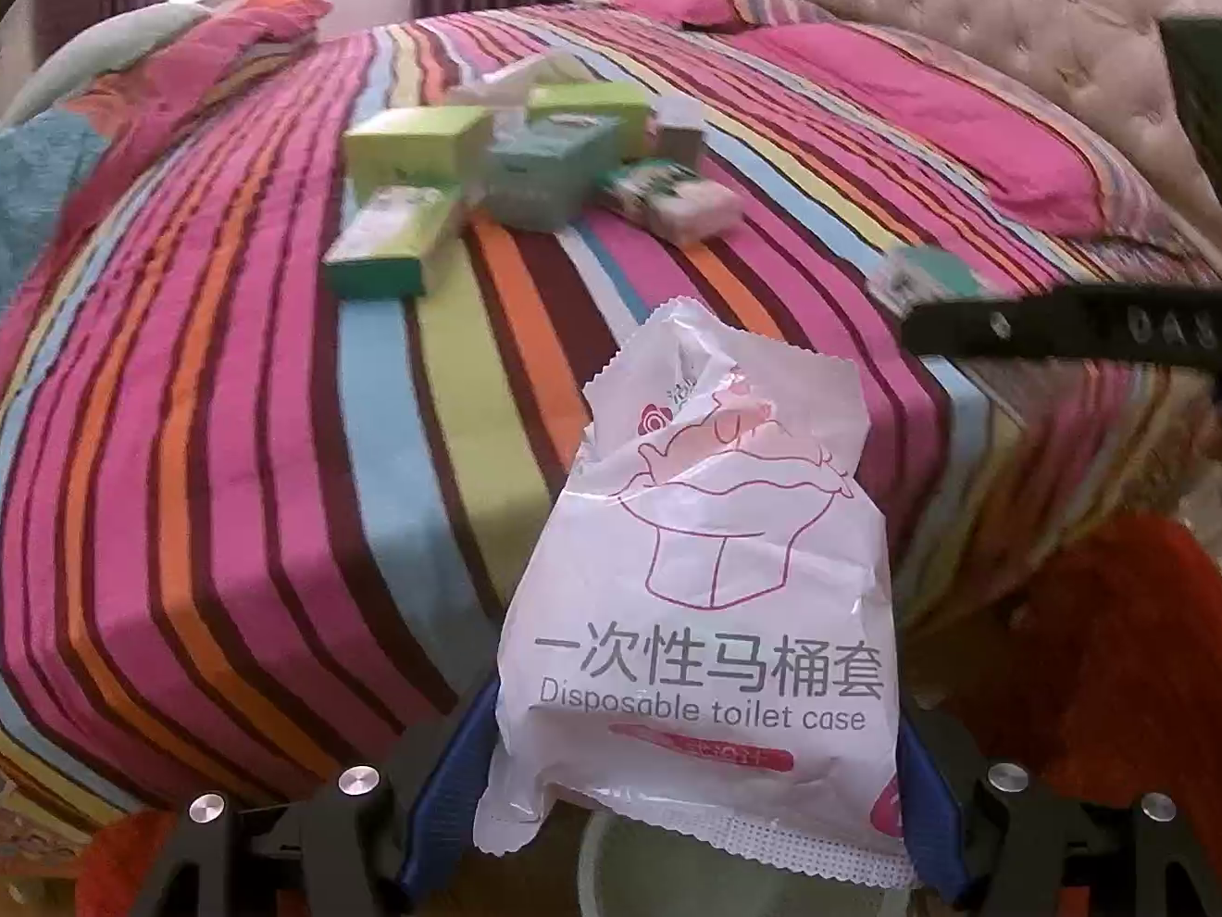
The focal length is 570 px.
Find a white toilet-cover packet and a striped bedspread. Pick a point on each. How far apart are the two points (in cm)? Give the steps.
White toilet-cover packet: at (700, 668), depth ≈ 8.5 cm
Striped bedspread: at (253, 513), depth ≈ 17.2 cm
Offset across the image ≈ 16.8 cm
Depth offset = 17.2 − 8.5 = 8.7 cm
Distance = √(offset across the image² + depth offset²) = √(16.8² + 8.7²) = 18.9 cm
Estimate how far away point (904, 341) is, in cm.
16.1
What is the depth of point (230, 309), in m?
0.218
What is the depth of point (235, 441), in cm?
18.0
